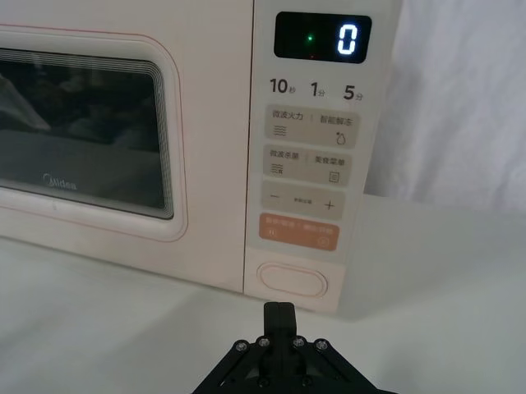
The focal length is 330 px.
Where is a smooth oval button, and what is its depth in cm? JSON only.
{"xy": [298, 281], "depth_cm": 25.8}
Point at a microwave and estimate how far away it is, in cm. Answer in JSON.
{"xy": [186, 139], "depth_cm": 22.9}
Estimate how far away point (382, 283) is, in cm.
32.4
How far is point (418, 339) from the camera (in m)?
0.267
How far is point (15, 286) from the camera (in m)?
0.290
